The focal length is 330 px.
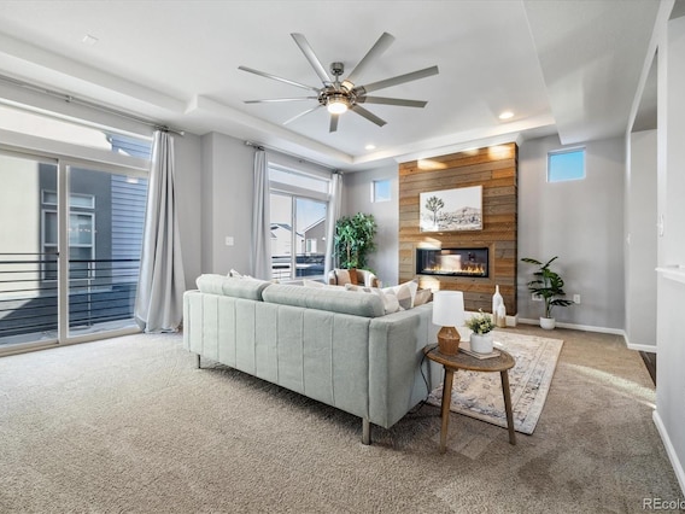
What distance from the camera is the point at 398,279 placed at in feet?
21.0

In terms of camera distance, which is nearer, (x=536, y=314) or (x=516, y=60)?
(x=516, y=60)

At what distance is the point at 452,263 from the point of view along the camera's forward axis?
18.7 feet

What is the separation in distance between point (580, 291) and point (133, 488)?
5554 mm

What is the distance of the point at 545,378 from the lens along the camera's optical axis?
2.91 meters

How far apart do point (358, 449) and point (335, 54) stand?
10.7 ft

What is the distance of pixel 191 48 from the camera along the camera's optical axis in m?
3.03

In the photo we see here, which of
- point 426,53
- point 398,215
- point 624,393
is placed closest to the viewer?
point 624,393

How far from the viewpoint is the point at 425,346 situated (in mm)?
2217

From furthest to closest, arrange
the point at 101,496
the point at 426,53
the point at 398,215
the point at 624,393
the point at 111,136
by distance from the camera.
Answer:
the point at 398,215 > the point at 111,136 > the point at 426,53 > the point at 624,393 > the point at 101,496

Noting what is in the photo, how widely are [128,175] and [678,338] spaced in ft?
18.0

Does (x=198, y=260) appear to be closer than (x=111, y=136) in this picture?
No

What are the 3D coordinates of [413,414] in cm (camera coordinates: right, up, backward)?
(48, -108, -226)

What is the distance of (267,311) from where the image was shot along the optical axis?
2.43 meters

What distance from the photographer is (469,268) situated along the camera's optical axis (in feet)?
18.0

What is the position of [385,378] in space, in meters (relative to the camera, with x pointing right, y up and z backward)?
(0.23, -0.67, -1.81)

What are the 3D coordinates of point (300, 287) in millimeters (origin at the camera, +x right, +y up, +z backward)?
(-300, -219, -2337)

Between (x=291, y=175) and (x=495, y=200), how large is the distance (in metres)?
3.61

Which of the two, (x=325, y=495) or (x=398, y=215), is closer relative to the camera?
(x=325, y=495)

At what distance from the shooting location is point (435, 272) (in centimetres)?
585

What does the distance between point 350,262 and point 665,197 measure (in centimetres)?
506

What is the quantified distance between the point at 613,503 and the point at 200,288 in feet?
10.4

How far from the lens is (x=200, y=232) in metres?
4.97
